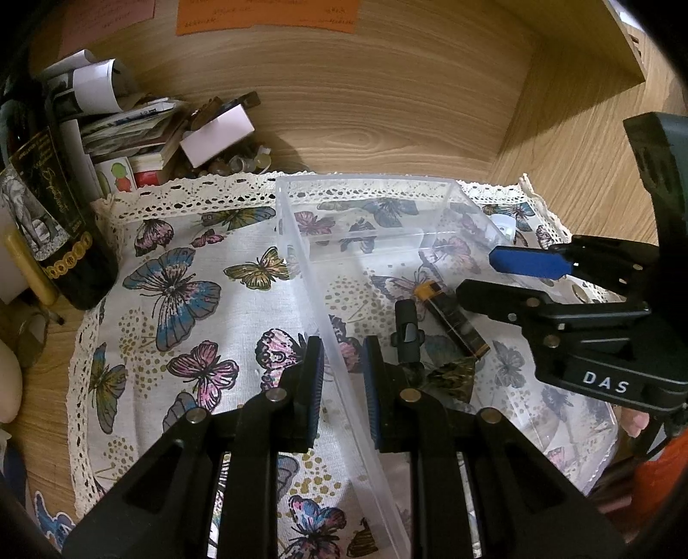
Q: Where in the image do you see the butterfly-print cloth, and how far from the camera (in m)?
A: (172, 301), 0.174 m
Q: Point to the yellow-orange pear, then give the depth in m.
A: The camera can't see the yellow-orange pear from here.
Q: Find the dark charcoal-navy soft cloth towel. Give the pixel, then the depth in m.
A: I can't see the dark charcoal-navy soft cloth towel here.
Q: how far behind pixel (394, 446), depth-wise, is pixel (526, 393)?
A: 0.103 m
